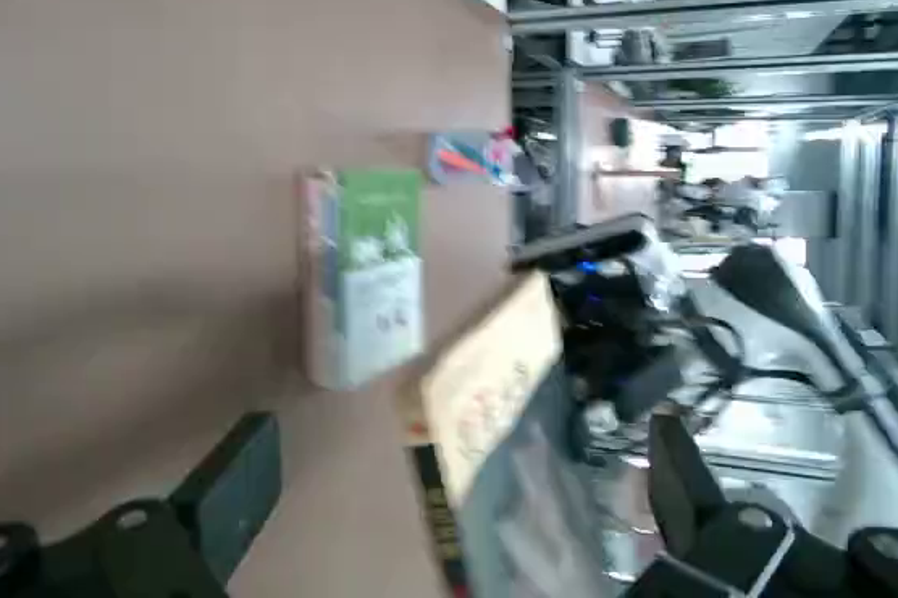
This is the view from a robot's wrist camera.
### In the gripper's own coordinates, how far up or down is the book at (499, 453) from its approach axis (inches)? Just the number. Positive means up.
-3.1

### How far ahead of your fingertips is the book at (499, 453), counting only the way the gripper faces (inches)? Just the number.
5.3

